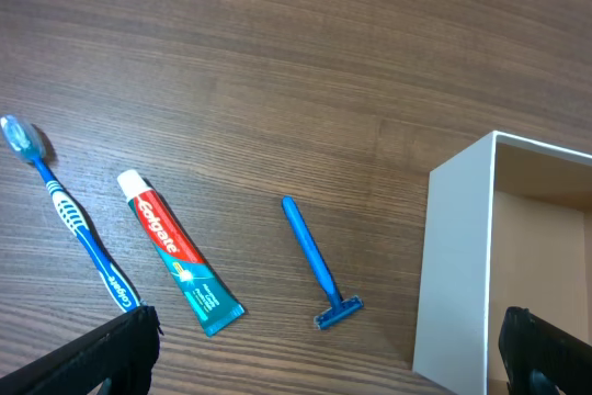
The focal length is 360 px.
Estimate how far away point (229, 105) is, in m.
0.331
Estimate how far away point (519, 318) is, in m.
0.087
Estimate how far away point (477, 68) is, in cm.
40.1
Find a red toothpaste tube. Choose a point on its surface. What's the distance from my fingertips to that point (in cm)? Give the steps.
Where the fingertips would meet: at (327, 324), depth ≈ 9.5 cm
Red toothpaste tube: at (217, 308), depth ≈ 27.8 cm
Forward = object depth - fingertip depth = 27.8 - 9.5 = 18.3 cm
Right of the fingertips ≈ -8.8 cm
Down from the fingertips ≈ 5.3 cm
Distance = √(forward² + right² + down²) = √(18.3² + (-8.8)² + 5.3²) = 21.0 cm
